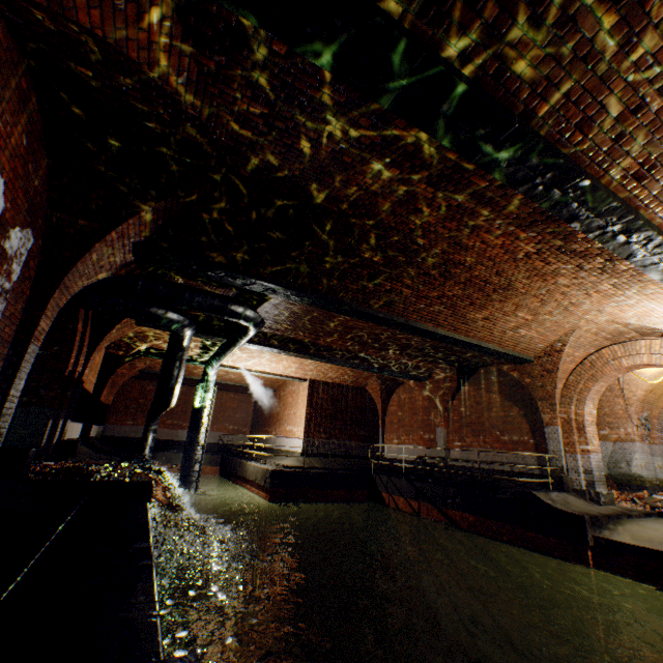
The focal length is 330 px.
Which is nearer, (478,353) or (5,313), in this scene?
(5,313)

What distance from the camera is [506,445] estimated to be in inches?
499

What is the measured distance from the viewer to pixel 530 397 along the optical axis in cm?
1226

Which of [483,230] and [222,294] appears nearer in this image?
[483,230]

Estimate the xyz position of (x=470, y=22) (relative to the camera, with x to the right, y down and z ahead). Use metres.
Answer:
(1.16, -2.58, 2.77)

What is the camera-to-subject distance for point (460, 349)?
1176cm

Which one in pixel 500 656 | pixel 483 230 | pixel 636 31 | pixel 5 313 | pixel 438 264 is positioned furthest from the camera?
pixel 500 656

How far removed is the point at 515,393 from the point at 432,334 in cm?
589

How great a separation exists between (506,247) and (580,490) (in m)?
8.80

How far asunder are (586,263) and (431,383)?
1012 centimetres

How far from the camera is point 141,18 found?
2812mm

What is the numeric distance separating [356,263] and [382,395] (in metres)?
13.4

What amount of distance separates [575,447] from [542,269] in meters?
7.25

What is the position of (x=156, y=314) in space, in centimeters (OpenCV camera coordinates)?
(-435, -43, 827)

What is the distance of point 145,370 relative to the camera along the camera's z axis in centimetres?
1878

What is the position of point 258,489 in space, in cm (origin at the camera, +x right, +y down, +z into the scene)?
(-321, 694, 1456)

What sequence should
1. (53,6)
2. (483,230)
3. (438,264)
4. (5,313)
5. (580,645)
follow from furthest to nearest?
(580,645) → (438,264) → (483,230) → (5,313) → (53,6)

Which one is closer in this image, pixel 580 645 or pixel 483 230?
pixel 483 230

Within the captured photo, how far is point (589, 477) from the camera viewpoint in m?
10.2

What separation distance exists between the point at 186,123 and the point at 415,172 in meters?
2.97

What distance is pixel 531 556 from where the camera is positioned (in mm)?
9055

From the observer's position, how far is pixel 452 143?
3.62m

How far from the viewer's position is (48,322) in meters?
5.41
